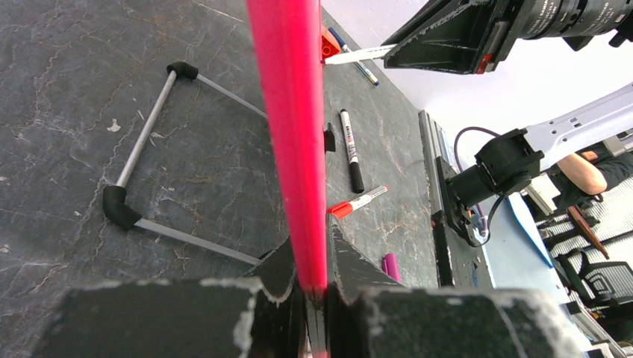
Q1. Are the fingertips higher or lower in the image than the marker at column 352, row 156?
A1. lower

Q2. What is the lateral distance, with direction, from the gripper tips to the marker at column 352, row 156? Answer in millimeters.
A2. right by 40 mm

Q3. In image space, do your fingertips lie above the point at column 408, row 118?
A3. no

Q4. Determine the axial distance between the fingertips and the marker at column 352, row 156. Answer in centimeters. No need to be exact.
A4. about 19 cm

